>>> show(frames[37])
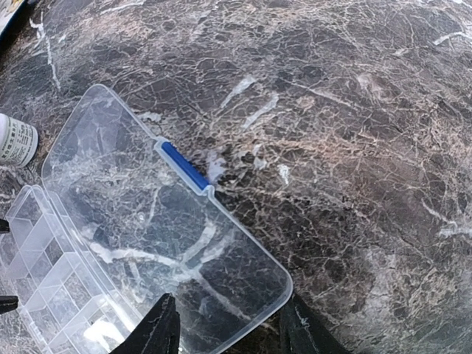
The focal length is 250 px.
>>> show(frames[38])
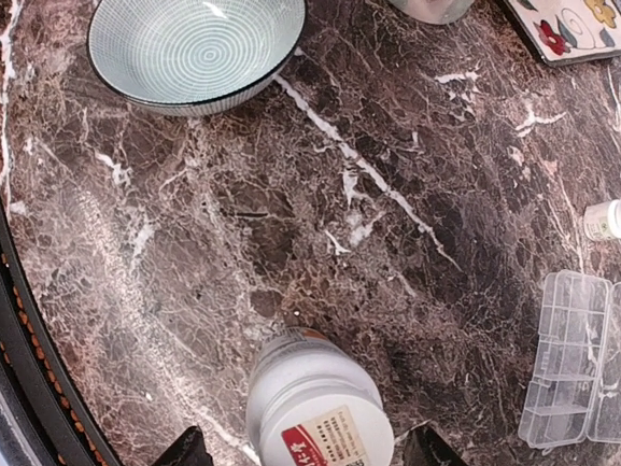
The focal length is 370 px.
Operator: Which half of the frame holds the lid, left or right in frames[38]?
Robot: Right.
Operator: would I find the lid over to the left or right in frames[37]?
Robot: Left.
